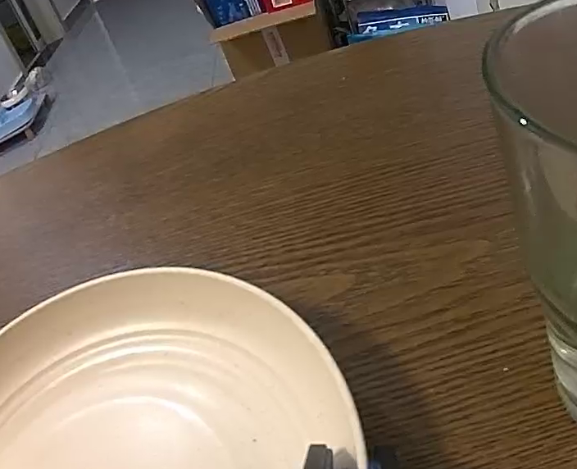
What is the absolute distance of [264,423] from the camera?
17.5 cm

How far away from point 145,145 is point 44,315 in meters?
0.185

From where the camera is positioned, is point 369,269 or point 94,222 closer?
point 369,269

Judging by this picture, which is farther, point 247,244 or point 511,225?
point 247,244

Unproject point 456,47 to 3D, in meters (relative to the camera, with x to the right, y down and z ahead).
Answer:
(0.101, -0.117, 0.354)

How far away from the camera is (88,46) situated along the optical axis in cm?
350.4

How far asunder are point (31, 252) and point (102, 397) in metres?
0.162

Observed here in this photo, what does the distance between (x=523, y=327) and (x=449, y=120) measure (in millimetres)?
136

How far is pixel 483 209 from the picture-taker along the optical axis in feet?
0.792

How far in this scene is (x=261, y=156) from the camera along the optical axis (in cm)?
32.4

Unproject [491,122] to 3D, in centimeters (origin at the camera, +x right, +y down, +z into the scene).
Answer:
(9.8, -5.7, 28.4)

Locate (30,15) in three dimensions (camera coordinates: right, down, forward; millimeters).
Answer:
(-1783, -1542, 3748)

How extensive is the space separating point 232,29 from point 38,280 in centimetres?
147.7

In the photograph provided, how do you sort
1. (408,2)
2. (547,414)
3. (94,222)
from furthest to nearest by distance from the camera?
(408,2), (94,222), (547,414)

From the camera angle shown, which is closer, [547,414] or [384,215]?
[547,414]

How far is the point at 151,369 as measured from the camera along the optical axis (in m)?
0.206

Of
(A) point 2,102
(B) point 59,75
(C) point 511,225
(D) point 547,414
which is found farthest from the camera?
(B) point 59,75

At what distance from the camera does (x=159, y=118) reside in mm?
404

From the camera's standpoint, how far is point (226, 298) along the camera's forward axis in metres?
0.193

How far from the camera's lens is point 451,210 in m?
0.247

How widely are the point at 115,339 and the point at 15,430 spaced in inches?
2.17

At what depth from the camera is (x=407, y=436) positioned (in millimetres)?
178

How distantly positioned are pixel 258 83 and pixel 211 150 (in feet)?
0.248
